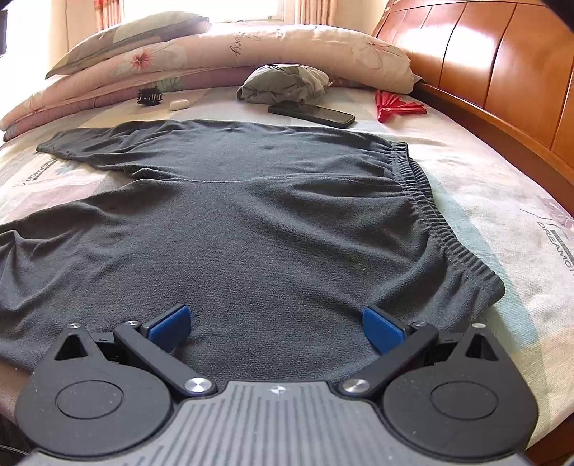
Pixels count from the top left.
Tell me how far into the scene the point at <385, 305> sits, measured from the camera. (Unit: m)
0.149 m.
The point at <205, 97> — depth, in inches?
23.9 in.
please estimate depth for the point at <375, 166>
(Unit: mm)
271 mm.
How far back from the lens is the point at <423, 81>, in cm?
74.6 cm.
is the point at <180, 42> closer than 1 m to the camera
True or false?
True.
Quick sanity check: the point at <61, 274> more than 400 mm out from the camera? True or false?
False.
